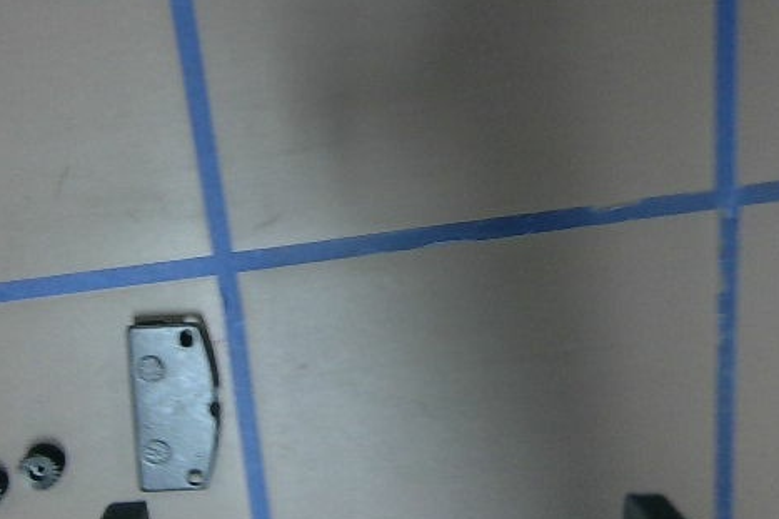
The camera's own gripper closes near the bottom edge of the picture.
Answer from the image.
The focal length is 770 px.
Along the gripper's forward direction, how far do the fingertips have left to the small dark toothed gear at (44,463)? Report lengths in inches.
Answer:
Approx. 9.0 inches.
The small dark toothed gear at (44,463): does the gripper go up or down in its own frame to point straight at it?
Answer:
It's down in the gripper's frame.
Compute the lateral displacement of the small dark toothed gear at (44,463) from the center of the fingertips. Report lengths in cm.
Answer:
Estimate: 15.7 centimeters left.
